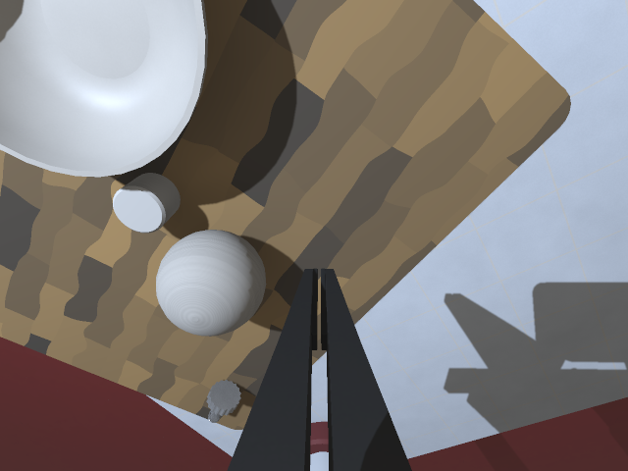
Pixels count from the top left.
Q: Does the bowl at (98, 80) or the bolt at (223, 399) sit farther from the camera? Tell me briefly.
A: The more distant is the bolt.
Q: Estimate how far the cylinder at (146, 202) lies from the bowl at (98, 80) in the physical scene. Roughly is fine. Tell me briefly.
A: 7 cm or so.
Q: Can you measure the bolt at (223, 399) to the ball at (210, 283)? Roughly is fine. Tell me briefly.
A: About 17 cm, straight-line.
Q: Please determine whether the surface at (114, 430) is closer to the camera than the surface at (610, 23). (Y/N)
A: N
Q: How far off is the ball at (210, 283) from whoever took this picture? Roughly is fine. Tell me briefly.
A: 18 cm or so.
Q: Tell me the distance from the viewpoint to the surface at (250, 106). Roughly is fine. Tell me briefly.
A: It's about 19 cm away.
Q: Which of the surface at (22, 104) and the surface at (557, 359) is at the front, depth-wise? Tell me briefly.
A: I'd say the surface at (22, 104).
